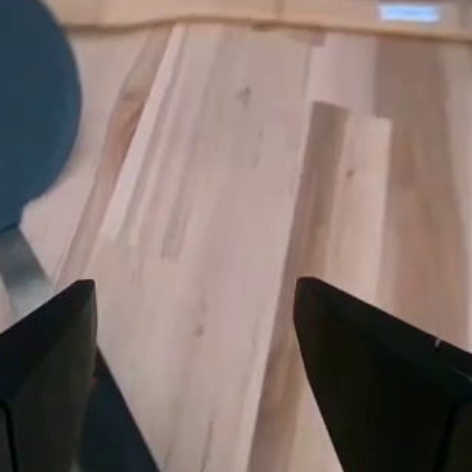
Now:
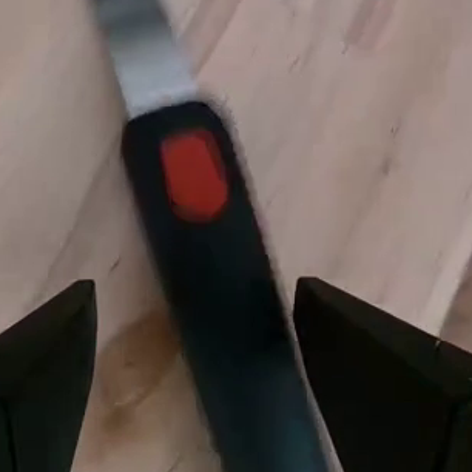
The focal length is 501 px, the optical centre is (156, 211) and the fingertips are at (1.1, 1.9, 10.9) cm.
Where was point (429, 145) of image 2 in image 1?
[224, 310]
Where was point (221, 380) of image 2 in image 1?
out of view
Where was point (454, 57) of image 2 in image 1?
[230, 252]
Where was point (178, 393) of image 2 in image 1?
out of view
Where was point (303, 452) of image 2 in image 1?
out of view
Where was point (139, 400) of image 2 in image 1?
out of view
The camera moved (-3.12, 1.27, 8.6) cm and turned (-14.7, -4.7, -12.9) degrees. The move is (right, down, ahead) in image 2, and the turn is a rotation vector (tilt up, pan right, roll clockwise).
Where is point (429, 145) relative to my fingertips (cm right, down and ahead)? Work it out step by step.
Same point in image 1: (224, 310)
Lens distortion: small
Corrected for the turn = (224, 310) rotated by (14.7, 4.7, 12.9) degrees = (255, 199)
Shift in x = 255 − 429 = -174 px
Pixels from centre = 255 − 156 = 99 px
Depth = (focal length × move right − pixels from centre × move ahead) / shift = (501 × (-3.12) − 99 × 8.6) / (-174) = (-1563.12 − 851.4) / (-174) = -2414.52 / (-174) = 13.9 cm
Right of the camera = (x − centre x) × depth / focal length = (429 − 156) × 13.9 / 501 = 7.6 cm
Down from the camera = (y − centre y) × depth / focal length = (145 − 211) × 13.9 / 501 = -1.8 cm
From the fingertips = (right, down, depth) − fingertips = (7.6, -1.8, 13.9) − (1.1, 1.9, 10.9) = (6.5, -3.7, 3.0) cm
Would closing now pinch that exact spot? no
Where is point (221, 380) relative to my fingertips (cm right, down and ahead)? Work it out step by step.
Same point in image 1: out of view, so can't triangulate
Estimated depth ≈ 11.3 cm
Right of the camera = (x − centre x) × depth / focal length = (221 − 156) × 11.3 / 501 = 1.5 cm
Down from the camera = (y − centre y) × depth / focal length = (380 − 211) × 11.3 / 501 = 3.8 cm
From the fingertips = (right, down, depth) − fingertips = (1.5, 3.8, 11.3) − (1.1, 1.9, 10.9) = (0.4, 1.9, 0.4) cm
Would closing now pinch that exact spot? no
